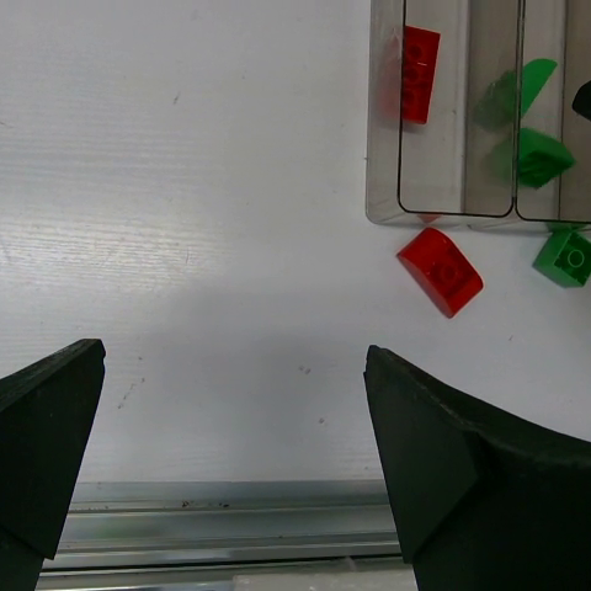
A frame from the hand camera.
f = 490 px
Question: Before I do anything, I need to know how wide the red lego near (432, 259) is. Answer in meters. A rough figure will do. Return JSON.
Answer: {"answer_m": 0.04}

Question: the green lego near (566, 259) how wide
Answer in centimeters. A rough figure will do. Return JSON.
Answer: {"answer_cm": 4}

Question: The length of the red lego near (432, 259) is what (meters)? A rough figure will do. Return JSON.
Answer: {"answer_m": 0.06}

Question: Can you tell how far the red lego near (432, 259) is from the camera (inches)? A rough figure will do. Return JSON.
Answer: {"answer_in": 13}

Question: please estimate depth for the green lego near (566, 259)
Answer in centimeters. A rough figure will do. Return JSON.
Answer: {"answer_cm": 35}

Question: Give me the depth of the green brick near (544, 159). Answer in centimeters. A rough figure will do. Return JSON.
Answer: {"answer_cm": 34}

